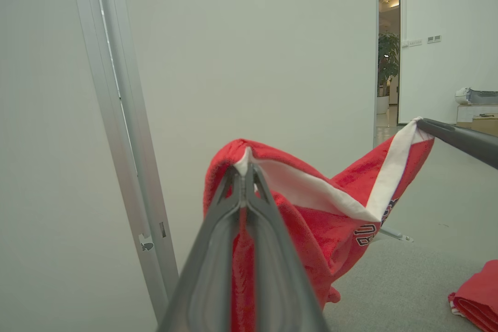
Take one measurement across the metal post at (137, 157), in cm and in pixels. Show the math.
Physical size ≈ 7.5 cm
Opposite edges: (113, 162), (154, 154)
Size in the image = √((154 − 113)² + (162 − 154)²) = 42 px
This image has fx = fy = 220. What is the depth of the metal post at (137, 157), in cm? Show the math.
Distance = focal length × physical size / size in the image = 220 × 7.5 / 42 = 39.3 cm
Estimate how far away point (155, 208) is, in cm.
45.2
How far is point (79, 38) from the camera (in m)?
0.339
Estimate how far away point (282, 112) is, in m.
0.648
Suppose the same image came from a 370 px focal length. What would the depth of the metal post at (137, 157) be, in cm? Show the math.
Distance = focal length × physical size / size in the image = 370 × 7.5 / 42 = 66.1 cm
